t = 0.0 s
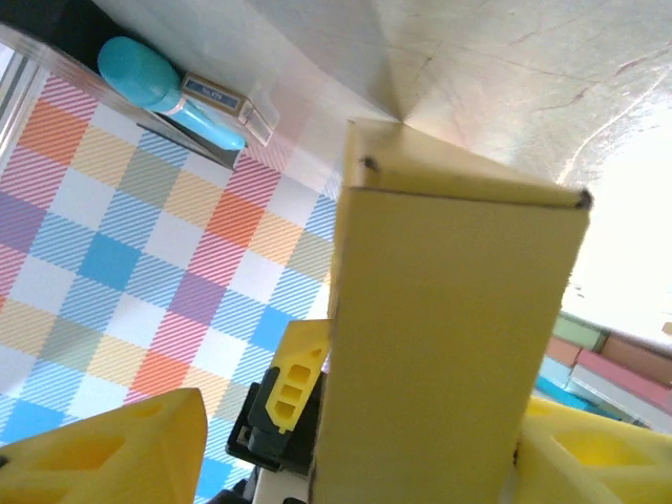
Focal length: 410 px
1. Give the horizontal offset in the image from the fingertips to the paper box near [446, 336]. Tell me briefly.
About 1.5 cm right.
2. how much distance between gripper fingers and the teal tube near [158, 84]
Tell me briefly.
Around 32.2 cm to the teal tube near [158, 84].
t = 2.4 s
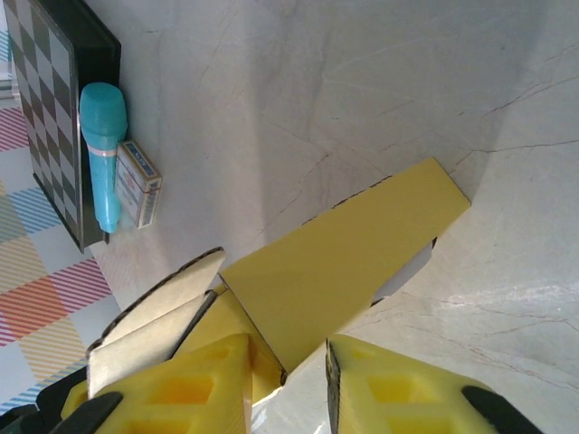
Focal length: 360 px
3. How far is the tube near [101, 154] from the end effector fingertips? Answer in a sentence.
The gap is 36.8 cm.
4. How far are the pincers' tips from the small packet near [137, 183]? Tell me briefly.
Looks like 33.4 cm.
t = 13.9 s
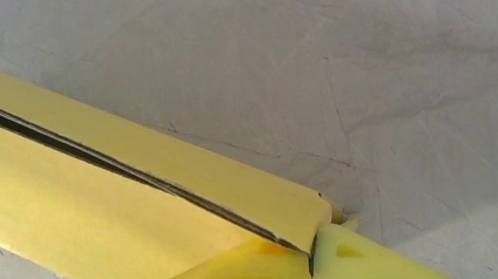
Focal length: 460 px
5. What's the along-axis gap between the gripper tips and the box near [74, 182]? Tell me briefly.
About 1.2 cm.
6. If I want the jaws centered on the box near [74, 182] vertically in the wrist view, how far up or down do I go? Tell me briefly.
0.8 cm up relative to the gripper axis.
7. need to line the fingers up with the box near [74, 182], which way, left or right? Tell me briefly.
Easy: left.
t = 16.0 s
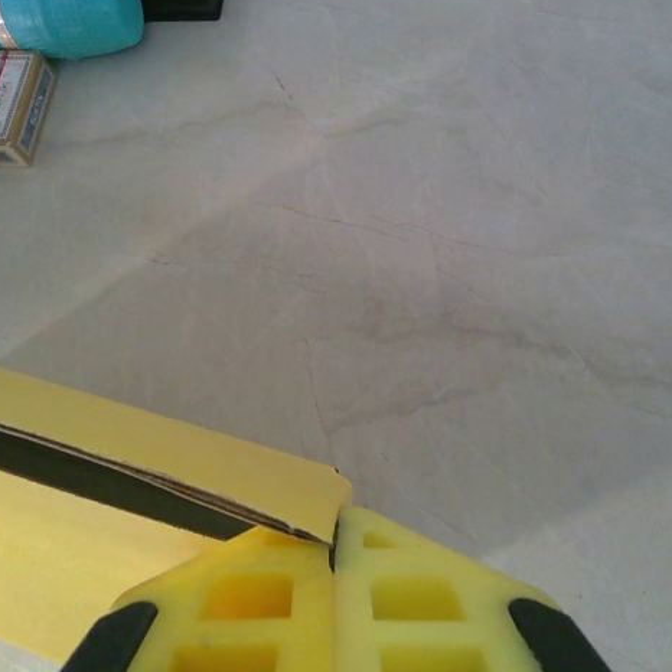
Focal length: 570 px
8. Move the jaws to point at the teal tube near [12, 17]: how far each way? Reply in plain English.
Needs 15.9 cm left and 8.8 cm up to point at the teal tube near [12, 17].
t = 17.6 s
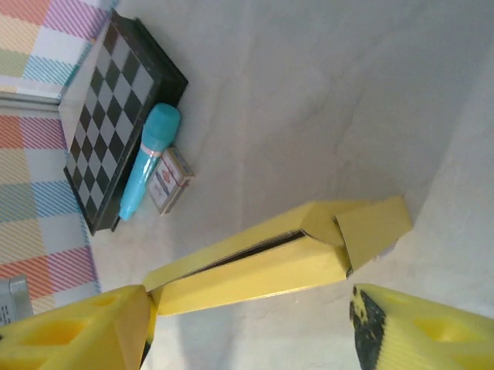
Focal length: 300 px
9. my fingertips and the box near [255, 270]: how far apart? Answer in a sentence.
The gap is 9.9 cm.
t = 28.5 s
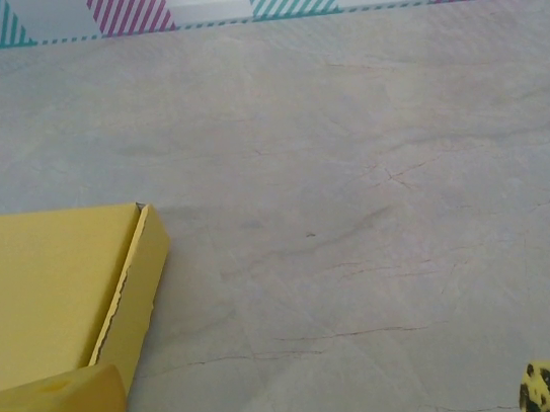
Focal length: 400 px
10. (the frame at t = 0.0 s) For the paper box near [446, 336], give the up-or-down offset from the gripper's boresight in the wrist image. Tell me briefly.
Target offset 3.6 cm up.
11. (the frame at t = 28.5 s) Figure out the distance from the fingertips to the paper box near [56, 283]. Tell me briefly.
Around 13.4 cm, I'd say.
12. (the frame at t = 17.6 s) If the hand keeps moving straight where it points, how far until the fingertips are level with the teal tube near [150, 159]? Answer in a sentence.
I'd say 35.1 cm.
